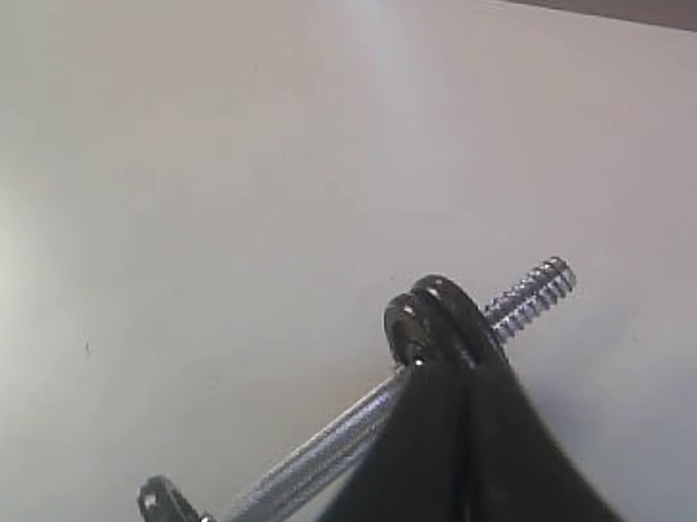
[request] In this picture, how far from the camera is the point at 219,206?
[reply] About 78.2 centimeters.
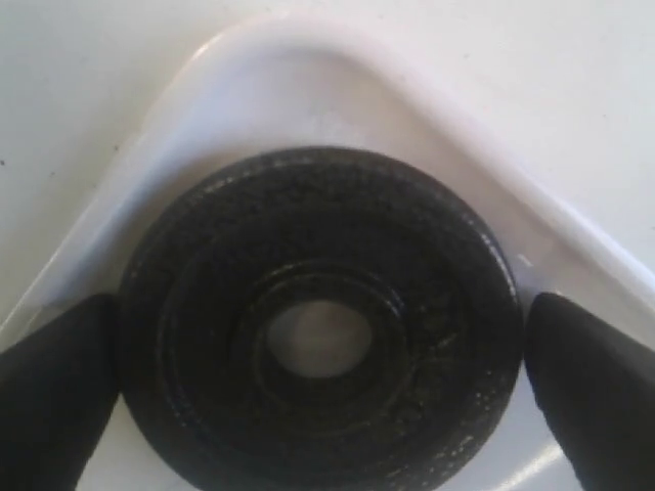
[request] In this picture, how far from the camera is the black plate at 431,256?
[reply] About 9.9 centimeters.
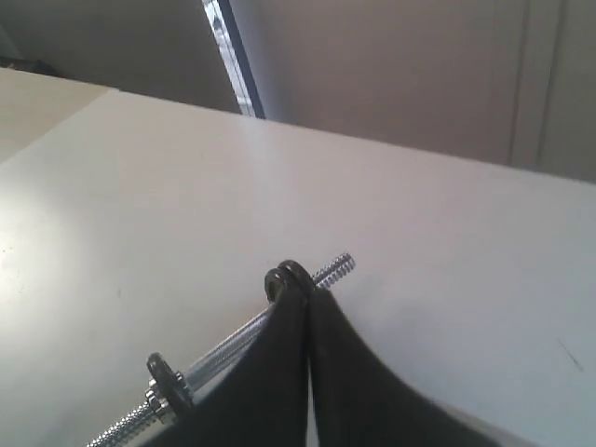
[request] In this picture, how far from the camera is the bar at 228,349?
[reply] About 52.1 centimeters.
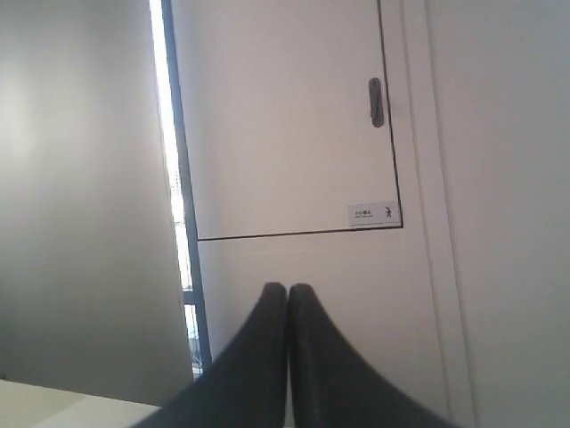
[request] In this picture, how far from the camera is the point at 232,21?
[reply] About 114.5 centimeters.
